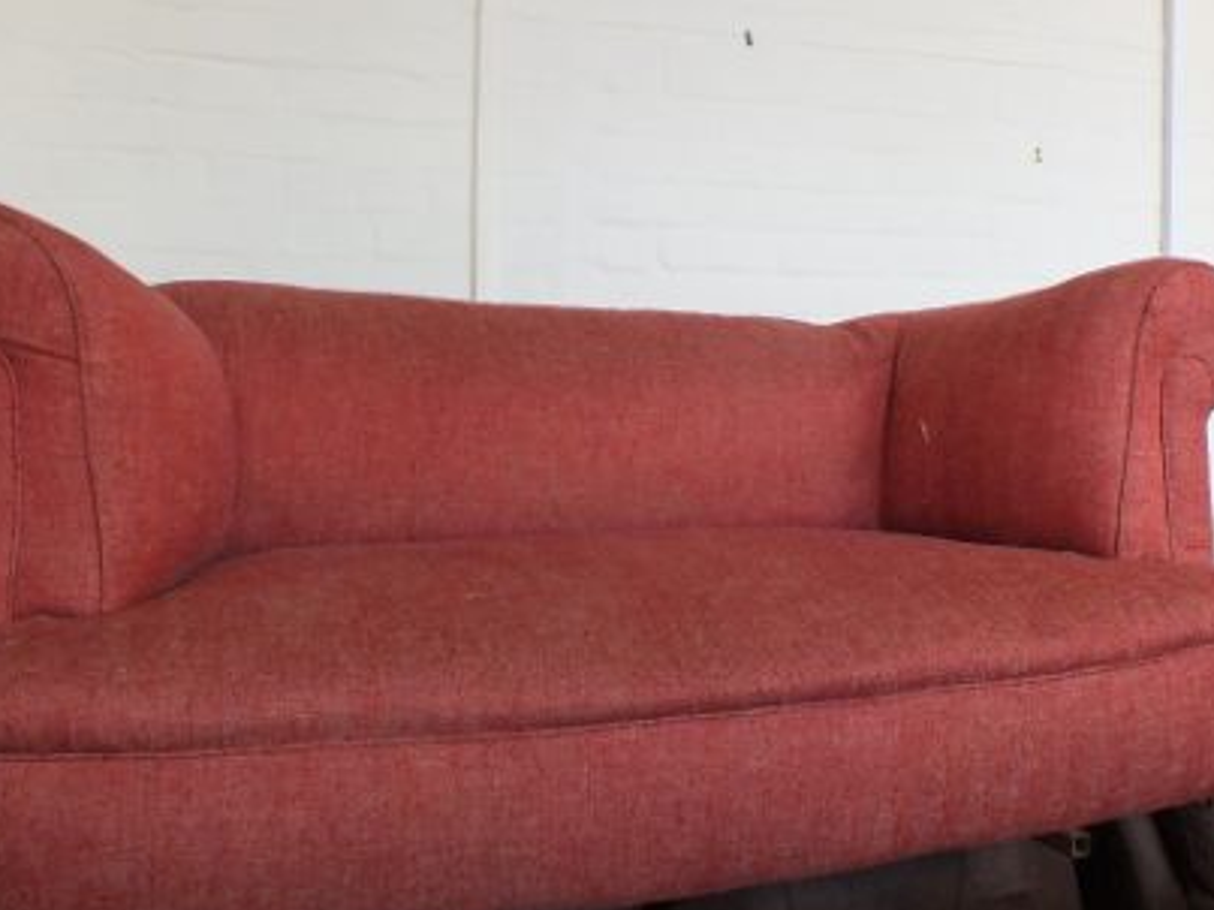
(1) For this image, determine the depth of the sofa back cushion at (537, 417). (in inches) No need to be exact.
Solution: Roughly 66 in.
(2) For this image, determine the depth of the spot at pixel (122, 673). (in inches) No need to be exact.
Solution: Roughly 35 in.
(3) For this image, determine the depth of the spot at pixel (1, 688). (in inches) No need to be exact.
Solution: Roughly 34 in.
